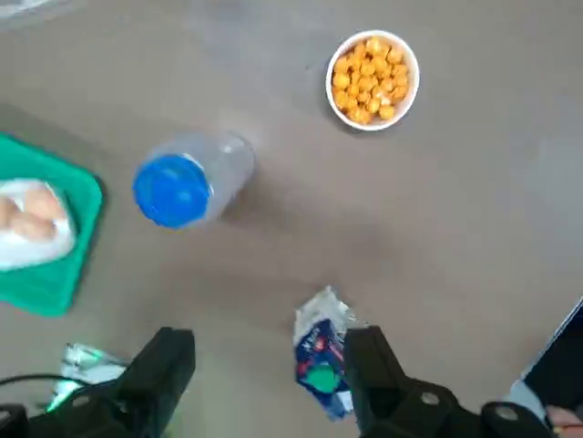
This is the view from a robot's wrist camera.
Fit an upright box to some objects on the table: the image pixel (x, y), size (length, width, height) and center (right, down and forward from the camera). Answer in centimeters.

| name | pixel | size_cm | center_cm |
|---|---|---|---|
| blue and white snack packet | [322, 324] | [8.8, 7.0, 19.1] | [6.0, 17.8, 50.6] |

